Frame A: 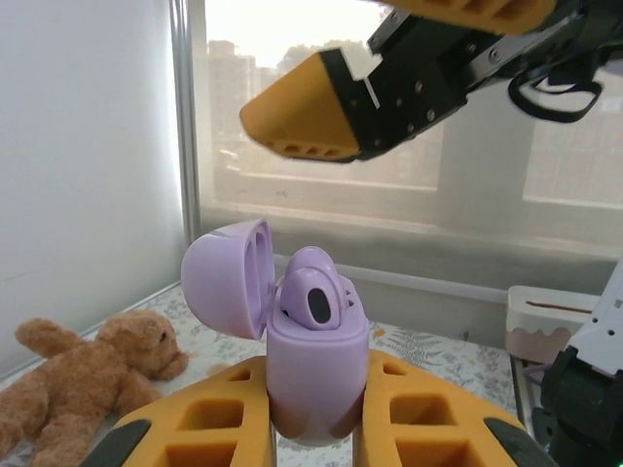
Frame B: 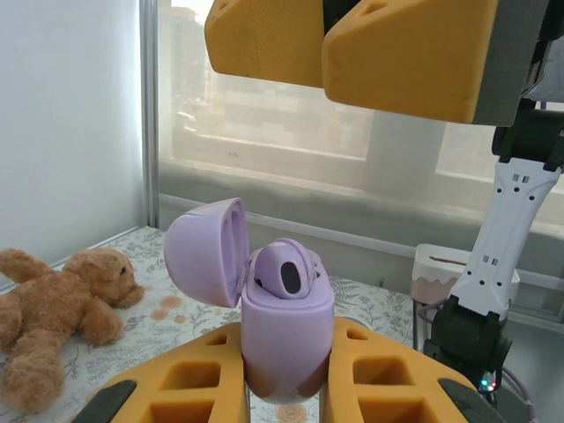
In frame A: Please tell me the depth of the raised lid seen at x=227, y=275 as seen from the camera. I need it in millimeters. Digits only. 70
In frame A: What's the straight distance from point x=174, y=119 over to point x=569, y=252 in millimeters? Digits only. 866
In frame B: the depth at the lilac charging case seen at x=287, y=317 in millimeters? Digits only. 66
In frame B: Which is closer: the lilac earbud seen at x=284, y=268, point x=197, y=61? lilac earbud seen at x=284, y=268
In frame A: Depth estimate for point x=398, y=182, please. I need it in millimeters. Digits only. 794
